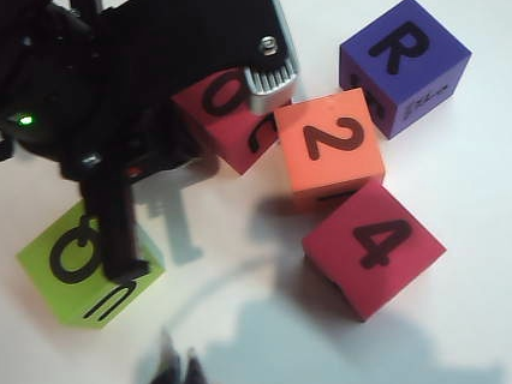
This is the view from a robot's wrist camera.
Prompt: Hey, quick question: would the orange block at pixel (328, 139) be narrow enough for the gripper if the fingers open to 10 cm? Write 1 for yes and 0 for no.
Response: 1

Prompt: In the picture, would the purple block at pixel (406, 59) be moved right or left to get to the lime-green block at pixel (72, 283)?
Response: left

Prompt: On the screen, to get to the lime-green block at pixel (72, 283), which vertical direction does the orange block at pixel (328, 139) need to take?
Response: down

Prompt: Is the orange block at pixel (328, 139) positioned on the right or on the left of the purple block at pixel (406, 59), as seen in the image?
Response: left

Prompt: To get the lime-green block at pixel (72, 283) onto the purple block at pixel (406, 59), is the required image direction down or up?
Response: up

